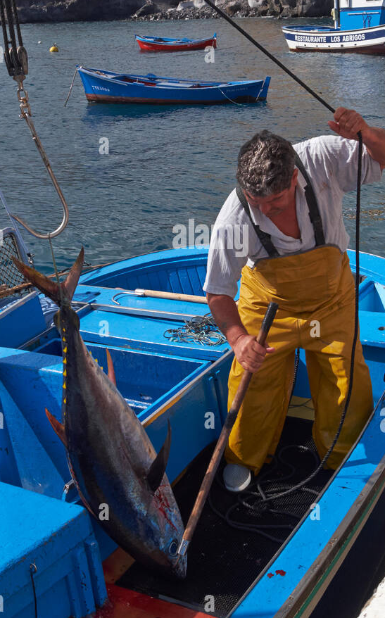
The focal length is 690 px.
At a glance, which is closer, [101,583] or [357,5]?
[101,583]

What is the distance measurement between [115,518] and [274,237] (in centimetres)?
170

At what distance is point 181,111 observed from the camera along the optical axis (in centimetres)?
2545

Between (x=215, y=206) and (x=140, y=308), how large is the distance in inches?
362

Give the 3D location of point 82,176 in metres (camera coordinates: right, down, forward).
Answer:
(-2.89, -3.50, 18.18)

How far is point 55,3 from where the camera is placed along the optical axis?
68048 millimetres

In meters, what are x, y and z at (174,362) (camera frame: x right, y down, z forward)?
(-0.12, 0.37, 4.83)

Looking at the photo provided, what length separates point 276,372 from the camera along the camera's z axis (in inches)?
162

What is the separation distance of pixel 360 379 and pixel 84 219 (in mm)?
11146

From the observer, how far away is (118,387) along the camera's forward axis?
17.0 feet

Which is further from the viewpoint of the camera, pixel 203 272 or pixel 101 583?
pixel 203 272

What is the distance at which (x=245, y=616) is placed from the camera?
2.93m

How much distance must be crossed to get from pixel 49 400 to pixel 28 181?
49.0ft

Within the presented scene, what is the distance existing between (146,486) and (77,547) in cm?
40

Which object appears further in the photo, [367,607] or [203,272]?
[203,272]

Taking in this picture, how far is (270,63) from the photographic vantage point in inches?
1413

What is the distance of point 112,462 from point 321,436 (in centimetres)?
161

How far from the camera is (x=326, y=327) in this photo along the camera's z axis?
4021 mm

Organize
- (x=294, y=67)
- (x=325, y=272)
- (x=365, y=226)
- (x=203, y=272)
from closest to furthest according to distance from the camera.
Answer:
(x=325, y=272) → (x=203, y=272) → (x=365, y=226) → (x=294, y=67)

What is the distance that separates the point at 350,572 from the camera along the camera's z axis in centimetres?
370

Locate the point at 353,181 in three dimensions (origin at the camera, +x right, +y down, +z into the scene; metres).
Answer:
(0.90, -0.72, 3.83)

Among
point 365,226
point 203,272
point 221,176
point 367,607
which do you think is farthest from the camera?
point 221,176

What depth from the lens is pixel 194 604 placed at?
3372mm
